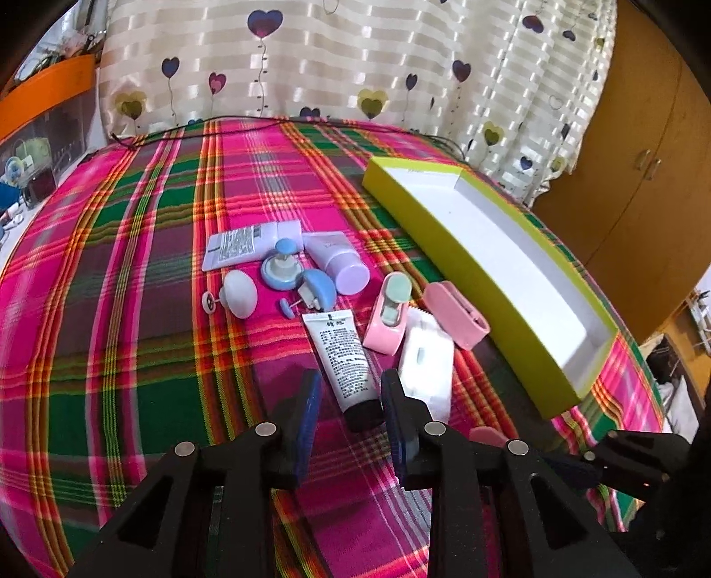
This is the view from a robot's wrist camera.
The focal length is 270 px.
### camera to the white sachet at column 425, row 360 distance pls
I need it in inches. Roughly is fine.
Roughly 6 inches.

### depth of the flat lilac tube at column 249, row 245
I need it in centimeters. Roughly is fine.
Roughly 16 centimeters.

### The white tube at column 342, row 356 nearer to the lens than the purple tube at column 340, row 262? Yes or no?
Yes.

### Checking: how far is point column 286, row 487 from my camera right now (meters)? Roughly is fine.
Roughly 0.07 meters.

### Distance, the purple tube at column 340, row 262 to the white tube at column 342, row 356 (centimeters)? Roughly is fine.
Roughly 6 centimeters.

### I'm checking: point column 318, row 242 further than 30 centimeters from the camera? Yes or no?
No.

